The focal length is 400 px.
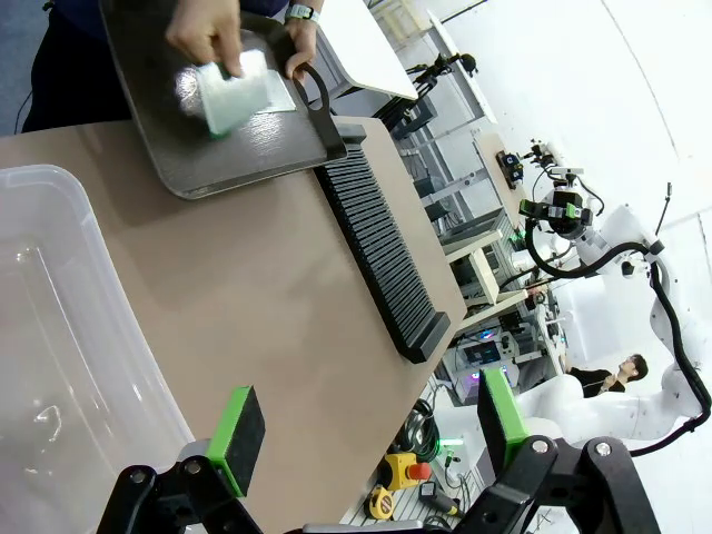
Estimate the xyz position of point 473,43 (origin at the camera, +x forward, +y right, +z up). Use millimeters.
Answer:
(2988, 1013, 1972)

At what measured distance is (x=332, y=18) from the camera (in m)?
1.213

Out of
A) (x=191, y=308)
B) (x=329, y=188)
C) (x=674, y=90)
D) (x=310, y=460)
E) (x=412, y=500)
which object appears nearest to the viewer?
(x=191, y=308)

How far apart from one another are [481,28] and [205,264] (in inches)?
135.83

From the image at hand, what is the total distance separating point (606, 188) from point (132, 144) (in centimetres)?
349.5

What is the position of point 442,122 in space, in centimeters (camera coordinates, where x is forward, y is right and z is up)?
(352.2, 80.4, 139.6)

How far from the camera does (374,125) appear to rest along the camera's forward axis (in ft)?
3.345

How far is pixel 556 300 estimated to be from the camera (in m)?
2.783

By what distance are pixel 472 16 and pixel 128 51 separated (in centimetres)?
343.4

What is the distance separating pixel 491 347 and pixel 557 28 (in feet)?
8.783

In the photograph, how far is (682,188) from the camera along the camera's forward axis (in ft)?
8.368

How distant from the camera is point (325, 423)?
53.3cm

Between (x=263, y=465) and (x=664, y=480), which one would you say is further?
(x=664, y=480)

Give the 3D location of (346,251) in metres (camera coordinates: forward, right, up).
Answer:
(0.716, -0.016, 0.037)

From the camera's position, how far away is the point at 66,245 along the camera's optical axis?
29.1 centimetres

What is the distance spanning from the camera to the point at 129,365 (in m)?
0.280

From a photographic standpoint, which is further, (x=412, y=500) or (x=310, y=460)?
(x=412, y=500)

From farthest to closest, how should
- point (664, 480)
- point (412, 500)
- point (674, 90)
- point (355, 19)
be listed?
point (674, 90), point (664, 480), point (355, 19), point (412, 500)

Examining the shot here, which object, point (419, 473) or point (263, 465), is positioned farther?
point (419, 473)

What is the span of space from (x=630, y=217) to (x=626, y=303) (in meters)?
2.720

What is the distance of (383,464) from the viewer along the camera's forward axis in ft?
2.520

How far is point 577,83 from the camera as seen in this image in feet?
8.961

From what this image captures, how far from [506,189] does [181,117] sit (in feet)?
6.842
